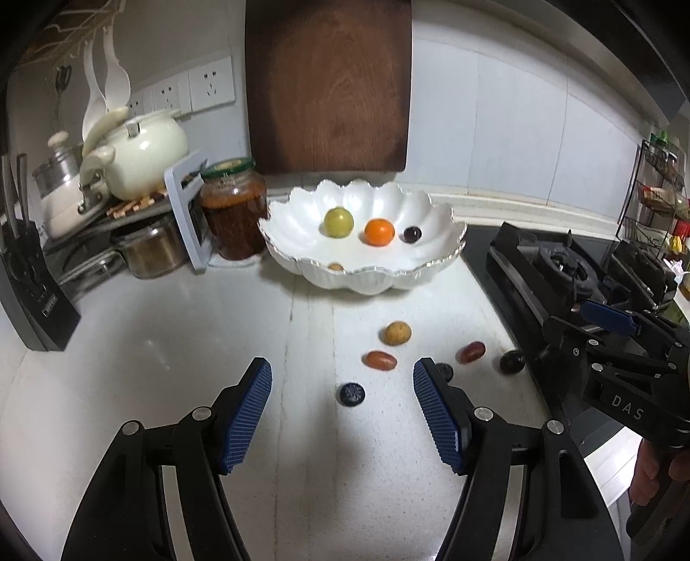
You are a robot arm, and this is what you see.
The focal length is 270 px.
Compute the depth difference, the spot at (322, 137) minus the spot at (323, 396). Reply in plain English.
Answer:
It's 15.7cm deeper.
Can you tell me which is farther away, the spot at (541, 288) or the spot at (264, 87)? Reply in plain English.
Answer:
The spot at (264, 87) is further away.
Quick one: depth of the spot at (350, 340)? Reply in plain English.
Answer:
Somewhere near 27.7cm.
Calculate the distance from the spot at (264, 87) to the spot at (455, 128). Reply in plain English.
Answer:
I get 34.8cm.
I'd like the distance from the camera to the spot at (415, 427). Reply in plain English.
Answer:
20.1cm, roughly.
what's the real distance the spot at (415, 427) to the spot at (541, 288)
Reply in plain English.
Answer:
About 23.6cm, straight-line.
From this vantage point, how far off is the spot at (455, 128)? Reply in plain English.
Answer:
Its depth is about 39.7cm.
